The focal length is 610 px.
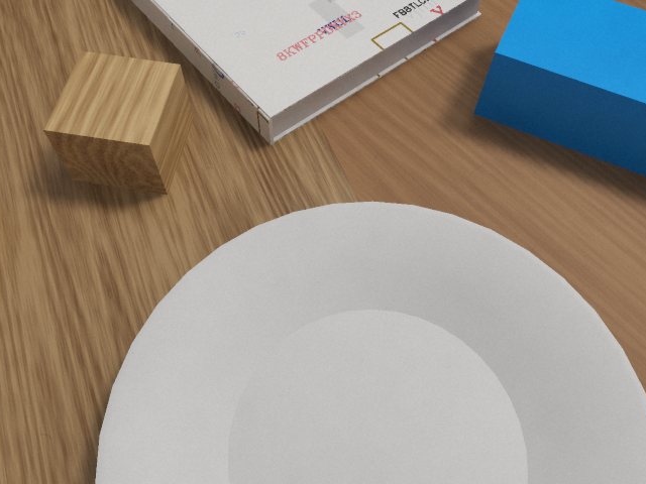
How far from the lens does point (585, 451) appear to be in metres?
0.217

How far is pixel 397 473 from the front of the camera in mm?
219

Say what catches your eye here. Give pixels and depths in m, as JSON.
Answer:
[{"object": "plate", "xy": [377, 364], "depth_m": 0.239}]

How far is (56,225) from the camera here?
10.68 inches

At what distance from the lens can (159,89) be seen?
263 millimetres

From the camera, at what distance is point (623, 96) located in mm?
262

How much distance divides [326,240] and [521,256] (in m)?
0.078

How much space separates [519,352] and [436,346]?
0.104 feet

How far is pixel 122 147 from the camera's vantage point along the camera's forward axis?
0.253 meters

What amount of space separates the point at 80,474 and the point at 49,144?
0.155 meters

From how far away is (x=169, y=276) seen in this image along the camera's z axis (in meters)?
0.260

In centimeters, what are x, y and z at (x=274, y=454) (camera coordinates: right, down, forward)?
(-1.8, 7.7, 22.2)

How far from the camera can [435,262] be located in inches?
9.87

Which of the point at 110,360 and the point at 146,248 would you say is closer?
the point at 110,360

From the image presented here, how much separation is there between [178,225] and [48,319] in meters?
0.066

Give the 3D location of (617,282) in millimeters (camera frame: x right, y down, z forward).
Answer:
(127, 18, 264)
